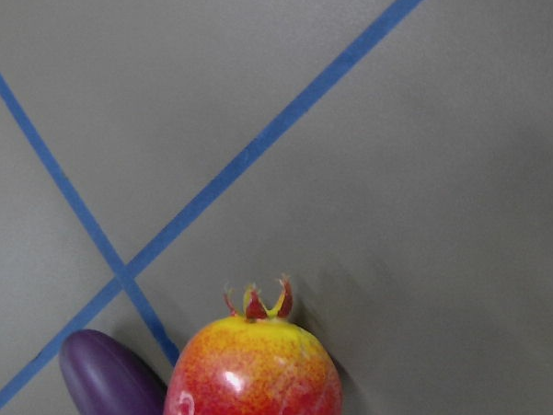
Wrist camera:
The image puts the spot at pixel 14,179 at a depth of 0.301 metres.
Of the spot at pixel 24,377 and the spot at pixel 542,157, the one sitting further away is the spot at pixel 24,377.
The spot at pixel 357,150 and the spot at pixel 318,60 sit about 0.052 metres from each other.
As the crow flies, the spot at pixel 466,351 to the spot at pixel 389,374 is 0.037 metres.
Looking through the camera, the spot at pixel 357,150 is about 0.213 metres away.
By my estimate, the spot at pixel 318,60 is 0.221 metres from the camera.
